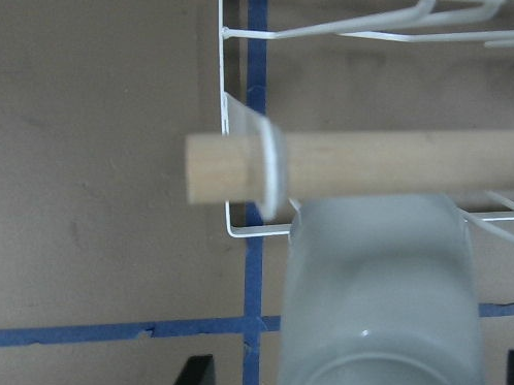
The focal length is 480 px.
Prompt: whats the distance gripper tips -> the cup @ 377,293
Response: Roughly 4cm

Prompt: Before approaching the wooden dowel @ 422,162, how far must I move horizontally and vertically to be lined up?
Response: 1cm to the right / 7cm up

